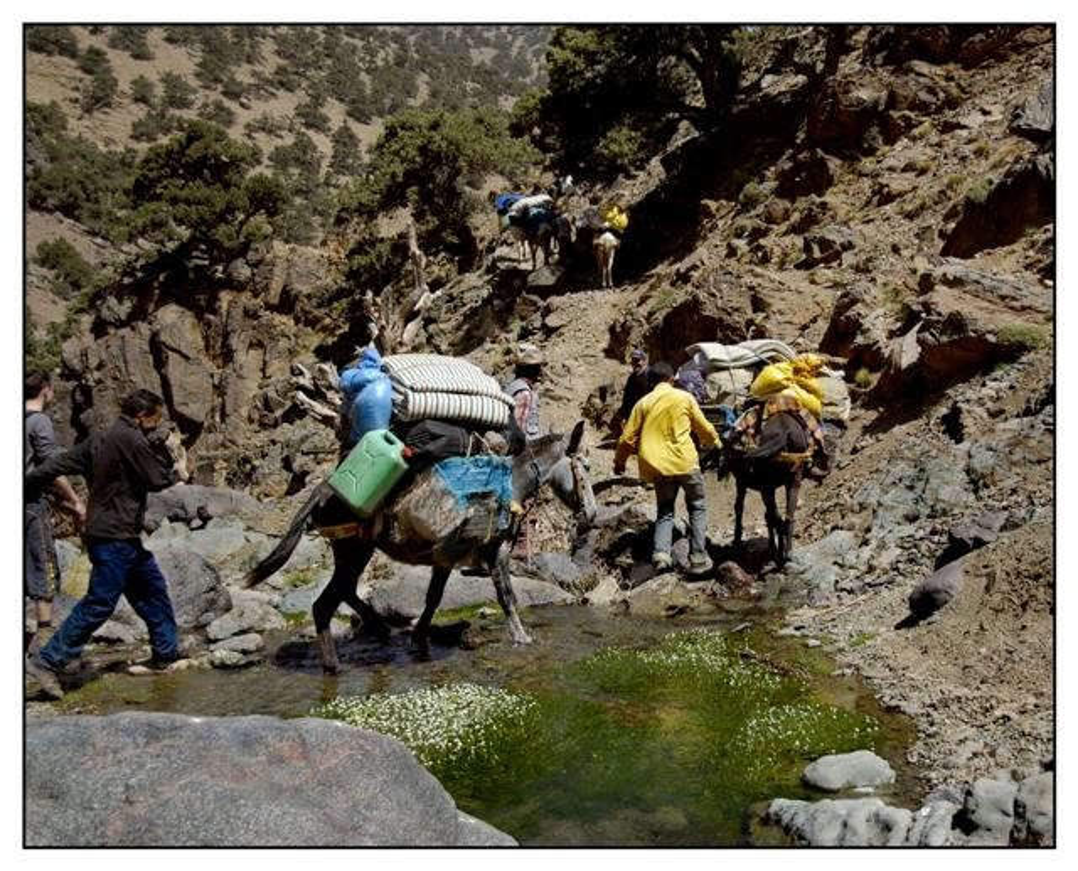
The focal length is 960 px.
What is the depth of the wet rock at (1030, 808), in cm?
414.8
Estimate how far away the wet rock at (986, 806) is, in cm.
432.0
